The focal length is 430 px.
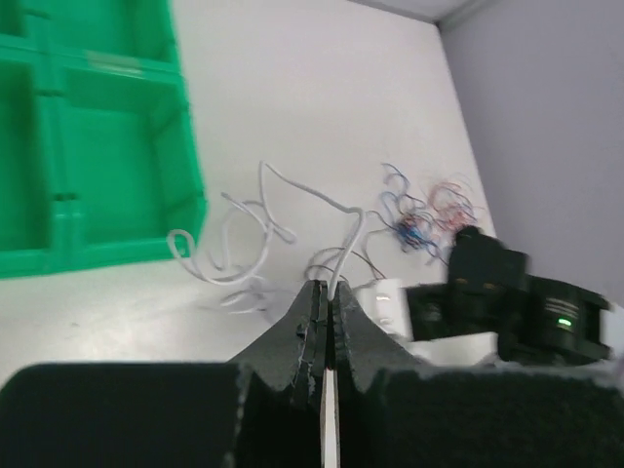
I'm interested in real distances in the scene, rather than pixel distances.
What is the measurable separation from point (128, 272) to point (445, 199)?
1.929 ft

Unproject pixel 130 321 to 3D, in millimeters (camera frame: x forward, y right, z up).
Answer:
(438, -186, -90)

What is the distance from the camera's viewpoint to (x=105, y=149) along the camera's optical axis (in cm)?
45.3

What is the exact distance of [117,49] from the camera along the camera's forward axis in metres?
0.477

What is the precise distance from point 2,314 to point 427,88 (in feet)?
2.596

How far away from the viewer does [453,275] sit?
355 mm

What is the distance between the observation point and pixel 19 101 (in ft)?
1.310

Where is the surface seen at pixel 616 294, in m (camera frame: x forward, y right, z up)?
(0.797, 0.613, -0.122)

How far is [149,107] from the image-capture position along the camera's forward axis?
0.468 meters

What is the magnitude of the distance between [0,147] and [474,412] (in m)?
0.480

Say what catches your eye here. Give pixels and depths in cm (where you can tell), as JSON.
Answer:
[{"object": "green bin", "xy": [53, 146], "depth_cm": 35.2}, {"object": "white cable", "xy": [257, 219]}]

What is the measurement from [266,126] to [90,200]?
25.3 cm

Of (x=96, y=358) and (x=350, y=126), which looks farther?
(x=350, y=126)

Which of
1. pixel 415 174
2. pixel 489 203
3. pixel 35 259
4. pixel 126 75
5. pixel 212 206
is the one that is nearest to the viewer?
pixel 35 259

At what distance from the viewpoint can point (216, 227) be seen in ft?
1.703

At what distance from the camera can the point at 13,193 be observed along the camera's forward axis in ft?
1.291

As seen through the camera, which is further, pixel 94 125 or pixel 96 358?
pixel 94 125

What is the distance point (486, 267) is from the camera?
1.148ft
